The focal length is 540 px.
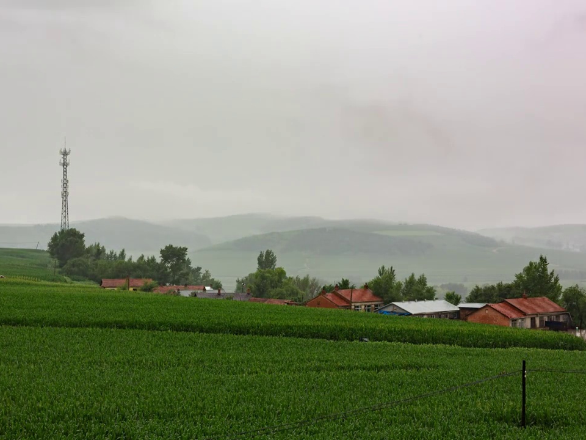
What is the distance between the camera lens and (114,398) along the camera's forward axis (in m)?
19.7

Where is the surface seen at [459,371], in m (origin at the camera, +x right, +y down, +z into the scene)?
(8.07, 7.37, 26.41)

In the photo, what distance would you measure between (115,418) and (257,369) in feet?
27.7

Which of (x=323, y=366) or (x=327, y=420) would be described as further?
(x=323, y=366)

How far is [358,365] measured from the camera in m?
27.3

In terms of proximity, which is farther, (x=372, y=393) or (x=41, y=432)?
(x=372, y=393)

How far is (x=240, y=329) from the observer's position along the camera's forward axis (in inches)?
1460

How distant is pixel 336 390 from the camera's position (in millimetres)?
22006

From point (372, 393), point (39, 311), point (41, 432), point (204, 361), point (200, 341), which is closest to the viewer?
point (41, 432)

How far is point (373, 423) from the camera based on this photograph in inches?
714

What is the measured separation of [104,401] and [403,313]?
52700mm

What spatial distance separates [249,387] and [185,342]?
10.1 m

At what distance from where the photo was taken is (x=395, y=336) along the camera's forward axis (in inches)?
1576

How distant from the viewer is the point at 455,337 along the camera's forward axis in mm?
40740

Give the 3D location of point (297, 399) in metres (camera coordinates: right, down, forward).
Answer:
(0.17, 6.70, 20.30)

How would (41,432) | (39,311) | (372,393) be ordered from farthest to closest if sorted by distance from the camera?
(39,311) → (372,393) → (41,432)

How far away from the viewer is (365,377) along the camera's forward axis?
80.6 ft

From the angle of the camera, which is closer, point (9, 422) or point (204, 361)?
point (9, 422)

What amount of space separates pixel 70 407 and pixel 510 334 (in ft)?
113

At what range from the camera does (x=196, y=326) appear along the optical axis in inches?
1447

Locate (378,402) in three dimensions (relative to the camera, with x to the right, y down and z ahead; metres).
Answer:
(3.23, 6.88, 20.51)

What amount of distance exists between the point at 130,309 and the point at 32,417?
24.8m

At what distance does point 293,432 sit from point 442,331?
2669cm
